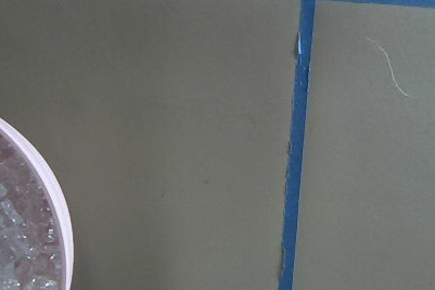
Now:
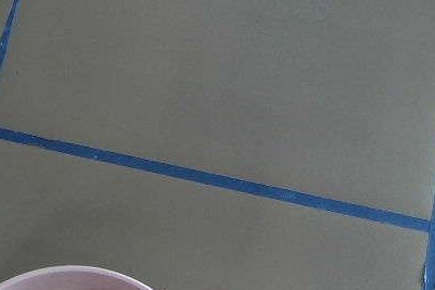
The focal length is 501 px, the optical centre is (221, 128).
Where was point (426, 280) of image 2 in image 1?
[301, 51]
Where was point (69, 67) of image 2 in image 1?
out of view
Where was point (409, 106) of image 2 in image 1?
out of view
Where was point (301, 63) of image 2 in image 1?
out of view
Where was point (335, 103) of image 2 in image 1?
out of view
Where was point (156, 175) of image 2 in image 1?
out of view
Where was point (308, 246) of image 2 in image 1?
[166, 33]
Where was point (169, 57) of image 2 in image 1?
out of view
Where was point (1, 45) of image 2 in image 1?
out of view
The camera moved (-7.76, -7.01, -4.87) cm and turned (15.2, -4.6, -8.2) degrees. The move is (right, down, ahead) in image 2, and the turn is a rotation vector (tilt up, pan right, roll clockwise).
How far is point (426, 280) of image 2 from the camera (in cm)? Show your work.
Same point in image 1: (301, 51)
Lens distortion: small
Without the rotation = (301, 51) rotated by (-15.2, 4.6, 8.2) degrees = (344, 200)
Parallax in x = 344 - 426 = -82 px
Pixels from centre = 344 - 221 = 123 px
Depth = (focal length * move right - pixels from centre * move ahead) / parallax = (501 * (-7.76) - 123 * (-4.87)) / (-82) = (-3887.76 - (-599.01)) / (-82) = -3288.75 / (-82) = 40.1 cm
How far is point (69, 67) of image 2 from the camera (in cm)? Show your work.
Same point in image 1: out of view, so can't triangulate
Estimated depth ≈ 45.3 cm
